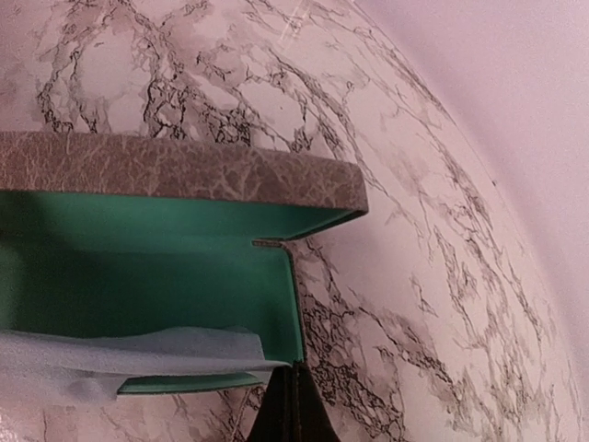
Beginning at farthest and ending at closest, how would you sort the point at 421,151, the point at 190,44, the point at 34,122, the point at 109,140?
1. the point at 421,151
2. the point at 190,44
3. the point at 34,122
4. the point at 109,140

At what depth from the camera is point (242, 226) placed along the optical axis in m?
0.12

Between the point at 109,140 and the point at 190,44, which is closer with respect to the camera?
the point at 109,140

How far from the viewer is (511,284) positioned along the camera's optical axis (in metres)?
0.26

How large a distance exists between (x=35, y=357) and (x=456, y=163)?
0.36 meters

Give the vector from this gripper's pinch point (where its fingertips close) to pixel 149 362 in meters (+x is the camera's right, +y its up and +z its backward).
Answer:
(-0.052, -0.001, -0.007)

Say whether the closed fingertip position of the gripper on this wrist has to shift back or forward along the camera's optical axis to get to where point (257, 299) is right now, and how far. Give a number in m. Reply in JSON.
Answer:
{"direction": "forward", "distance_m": 0.052}

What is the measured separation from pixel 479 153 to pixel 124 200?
0.40 metres

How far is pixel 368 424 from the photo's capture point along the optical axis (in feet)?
0.49

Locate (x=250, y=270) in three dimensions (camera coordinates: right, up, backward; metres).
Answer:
(-0.017, -0.024, -0.149)

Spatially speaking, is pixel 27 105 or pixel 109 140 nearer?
pixel 109 140

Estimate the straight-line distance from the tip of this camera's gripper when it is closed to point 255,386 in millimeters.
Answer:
56

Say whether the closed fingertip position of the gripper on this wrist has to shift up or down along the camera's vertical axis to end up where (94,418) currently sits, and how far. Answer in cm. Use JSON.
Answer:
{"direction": "down", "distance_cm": 3.5}

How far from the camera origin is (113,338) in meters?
0.11

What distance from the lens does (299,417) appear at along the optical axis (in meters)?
0.07

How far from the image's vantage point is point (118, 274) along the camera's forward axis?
12.4cm

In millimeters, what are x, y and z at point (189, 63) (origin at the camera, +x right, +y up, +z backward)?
(-72, 114, -207)

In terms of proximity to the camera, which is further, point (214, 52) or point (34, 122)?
point (214, 52)

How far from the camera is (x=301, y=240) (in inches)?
7.19

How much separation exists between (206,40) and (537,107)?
0.36 m

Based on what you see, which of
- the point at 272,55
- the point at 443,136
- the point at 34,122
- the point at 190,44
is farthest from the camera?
the point at 443,136

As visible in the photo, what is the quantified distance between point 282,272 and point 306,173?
0.240 feet

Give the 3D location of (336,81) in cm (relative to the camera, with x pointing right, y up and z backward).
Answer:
(4.5, 12.4, -26.8)

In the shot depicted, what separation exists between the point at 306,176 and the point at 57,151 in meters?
0.07

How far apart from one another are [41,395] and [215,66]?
0.23 metres

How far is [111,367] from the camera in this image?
9.7cm

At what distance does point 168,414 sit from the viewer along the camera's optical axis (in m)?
0.12
